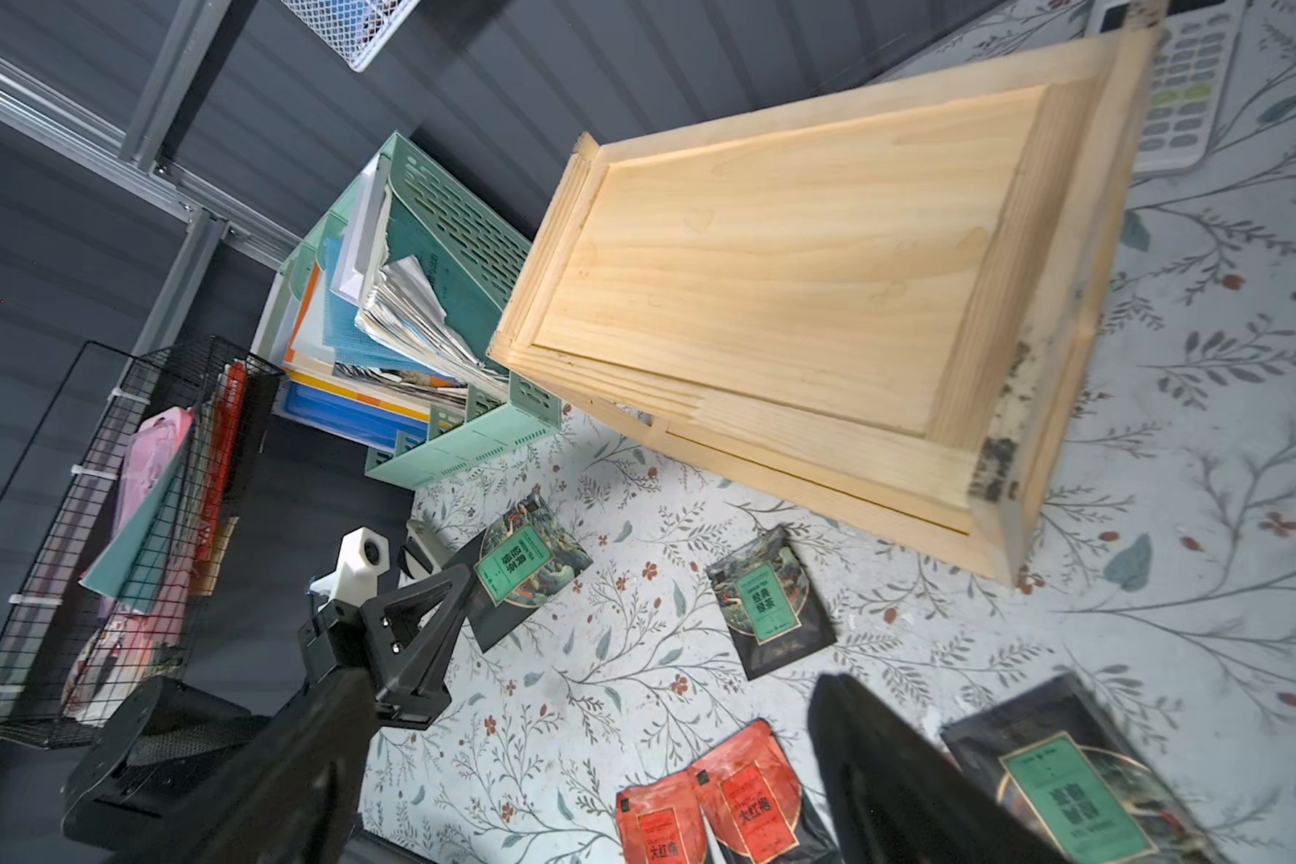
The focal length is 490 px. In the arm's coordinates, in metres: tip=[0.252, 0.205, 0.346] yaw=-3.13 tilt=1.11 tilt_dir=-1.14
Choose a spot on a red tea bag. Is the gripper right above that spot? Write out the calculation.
Red tea bag: pixel (657, 811)
Going straight down, the gripper lands at: (923, 703)
Gap right in the image ≈ -0.210 m
Gap up in the image ≈ -0.074 m
Image right, in the arm's axes = (cos(yaw), sin(yaw)) = (cos(-3.13), sin(-3.13)) = (-1.000, -0.012)
Image up, in the arm's axes = (-sin(yaw), cos(yaw)) = (0.012, -1.000)
Move = gap right × image right + gap up × image up = -0.210 × (-1.000, -0.012) + (-0.074) × (0.012, -1.000) = (0.209, 0.077) m
Target = tip + move = (0.252, 0.205) + (0.209, 0.077) = (0.461, 0.282) m
Distance to move = √(0.209² + 0.077²) = 0.223 m
Lined up (within 0.02 m)? 0.223 ≥ 0.02, so no
